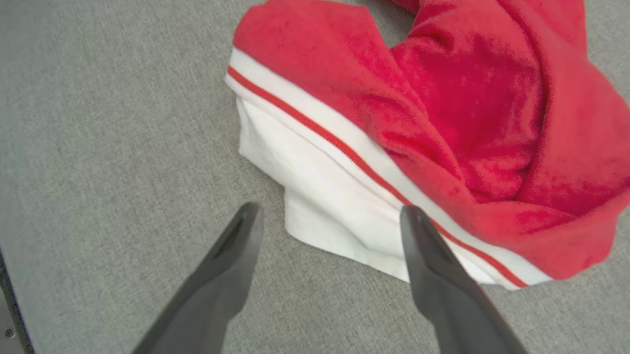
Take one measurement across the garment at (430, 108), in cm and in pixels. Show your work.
Real span ≈ 15.2 cm
Edges: (238, 108), (628, 108)
Span in the image = 628 - 238 = 390 px
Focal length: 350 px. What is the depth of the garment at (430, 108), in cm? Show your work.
Depth = focal length * real span / span in the image = 350 * 15.2 / 390 = 13.6 cm
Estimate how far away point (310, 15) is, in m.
0.142
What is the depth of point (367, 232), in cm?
14.4
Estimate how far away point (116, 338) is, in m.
0.165
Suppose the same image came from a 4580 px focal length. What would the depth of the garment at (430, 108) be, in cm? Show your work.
Depth = focal length * real span / span in the image = 4580 * 15.2 / 390 = 178.5 cm
